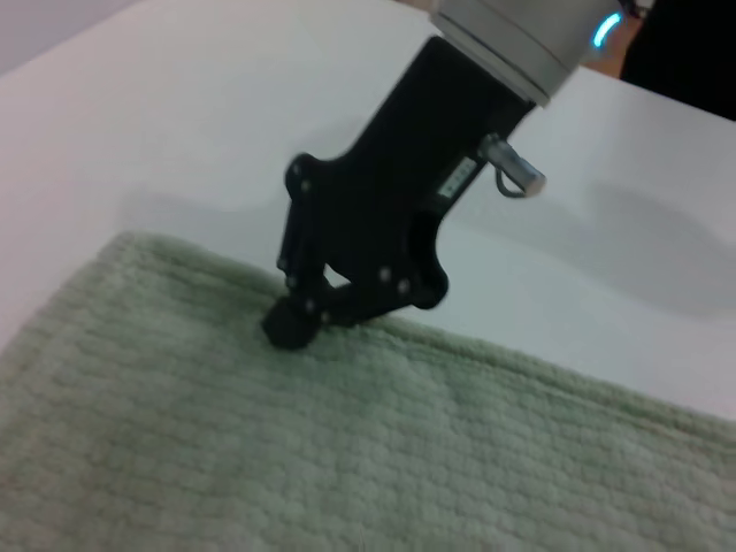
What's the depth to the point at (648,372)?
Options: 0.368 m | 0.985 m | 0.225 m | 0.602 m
0.368 m
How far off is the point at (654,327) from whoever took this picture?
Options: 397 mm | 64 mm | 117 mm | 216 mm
397 mm
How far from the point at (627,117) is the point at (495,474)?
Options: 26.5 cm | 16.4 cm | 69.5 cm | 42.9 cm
42.9 cm
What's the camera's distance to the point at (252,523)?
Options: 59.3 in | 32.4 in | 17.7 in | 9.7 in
9.7 in
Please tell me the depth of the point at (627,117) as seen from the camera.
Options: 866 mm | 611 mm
611 mm
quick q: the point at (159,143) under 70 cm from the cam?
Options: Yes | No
Yes
